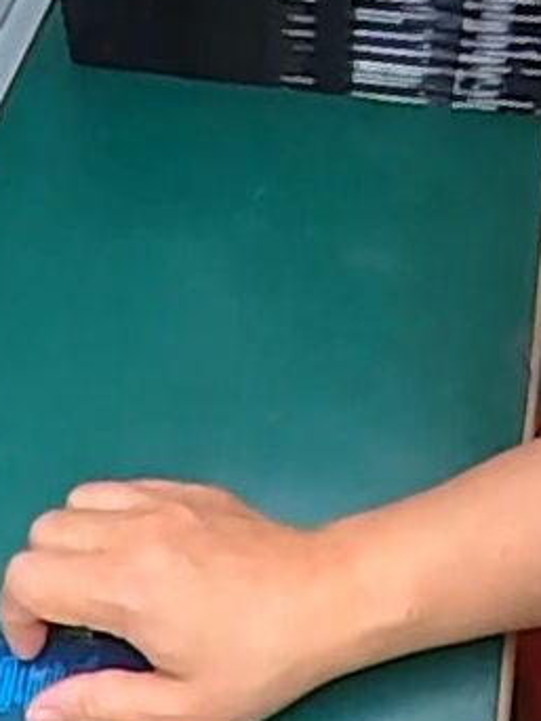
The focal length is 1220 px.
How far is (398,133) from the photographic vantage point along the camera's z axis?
63.3 centimetres

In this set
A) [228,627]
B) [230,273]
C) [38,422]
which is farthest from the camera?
[230,273]

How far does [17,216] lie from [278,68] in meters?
0.159

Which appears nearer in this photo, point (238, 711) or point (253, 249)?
point (238, 711)

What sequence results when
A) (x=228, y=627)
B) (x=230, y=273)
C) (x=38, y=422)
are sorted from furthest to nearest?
1. (x=230, y=273)
2. (x=38, y=422)
3. (x=228, y=627)

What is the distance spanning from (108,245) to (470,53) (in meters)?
0.204

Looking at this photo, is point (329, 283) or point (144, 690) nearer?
point (144, 690)

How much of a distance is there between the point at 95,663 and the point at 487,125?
1.121ft

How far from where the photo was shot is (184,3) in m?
0.616

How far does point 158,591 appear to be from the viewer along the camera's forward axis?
421 mm

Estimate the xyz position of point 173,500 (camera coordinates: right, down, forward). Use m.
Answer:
(-0.036, 0.051, 0.452)

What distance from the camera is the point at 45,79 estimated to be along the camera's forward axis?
2.163 feet

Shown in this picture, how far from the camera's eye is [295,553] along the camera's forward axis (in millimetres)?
443

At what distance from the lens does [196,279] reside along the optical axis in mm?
589

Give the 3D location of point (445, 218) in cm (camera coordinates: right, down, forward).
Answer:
(8.7, -7.1, 60.4)

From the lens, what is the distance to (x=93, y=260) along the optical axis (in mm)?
593

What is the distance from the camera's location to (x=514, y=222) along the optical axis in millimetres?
592

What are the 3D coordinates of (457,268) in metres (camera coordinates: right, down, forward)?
(0.089, -0.044, 0.581)

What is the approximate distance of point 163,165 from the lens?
0.634 m

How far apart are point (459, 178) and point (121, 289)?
0.596 ft

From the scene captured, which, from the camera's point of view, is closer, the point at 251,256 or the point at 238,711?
the point at 238,711

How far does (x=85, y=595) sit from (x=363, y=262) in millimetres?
233

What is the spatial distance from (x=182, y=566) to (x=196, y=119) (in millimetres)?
304
